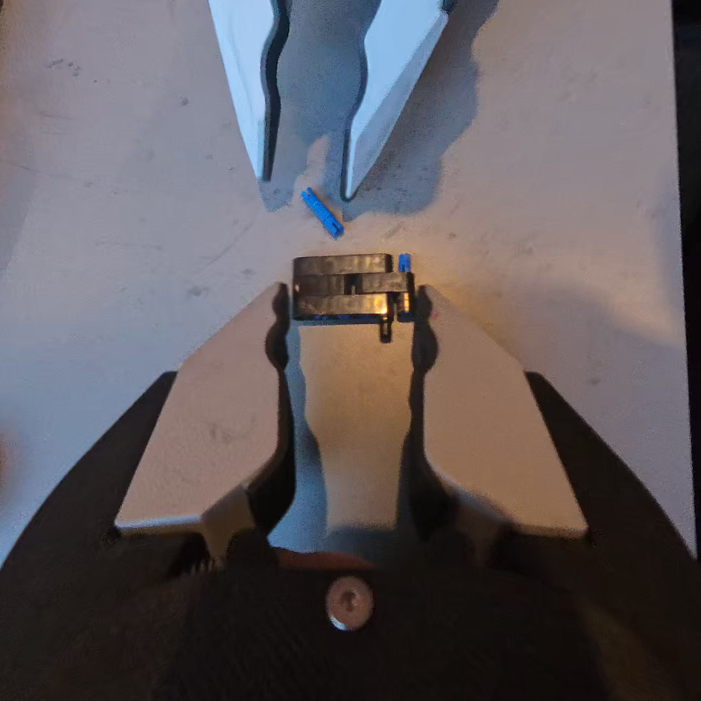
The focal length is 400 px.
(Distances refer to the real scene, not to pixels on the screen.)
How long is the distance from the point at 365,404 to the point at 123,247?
0.399 ft

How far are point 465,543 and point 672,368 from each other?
128 mm

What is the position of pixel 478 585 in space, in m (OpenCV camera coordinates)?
(0.017, 0.030, 0.053)

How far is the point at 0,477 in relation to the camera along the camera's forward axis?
155mm

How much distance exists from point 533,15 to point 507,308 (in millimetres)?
139

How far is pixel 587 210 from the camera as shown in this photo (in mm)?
153

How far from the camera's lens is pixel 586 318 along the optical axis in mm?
146

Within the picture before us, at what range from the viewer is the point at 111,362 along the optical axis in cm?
15.9

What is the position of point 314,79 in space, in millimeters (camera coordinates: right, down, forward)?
(-16, -124, 173)

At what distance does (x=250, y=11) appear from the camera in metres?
0.12

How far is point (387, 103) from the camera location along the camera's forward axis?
5.00 inches

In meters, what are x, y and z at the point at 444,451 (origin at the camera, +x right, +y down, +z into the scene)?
(0.018, 0.018, 0.075)

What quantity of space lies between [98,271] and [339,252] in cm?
10.2

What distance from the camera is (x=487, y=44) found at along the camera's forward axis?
168 millimetres

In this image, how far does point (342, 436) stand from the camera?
14.7 cm

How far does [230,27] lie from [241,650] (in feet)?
0.51

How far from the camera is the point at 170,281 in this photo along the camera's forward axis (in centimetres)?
16.3

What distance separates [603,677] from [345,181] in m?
0.14
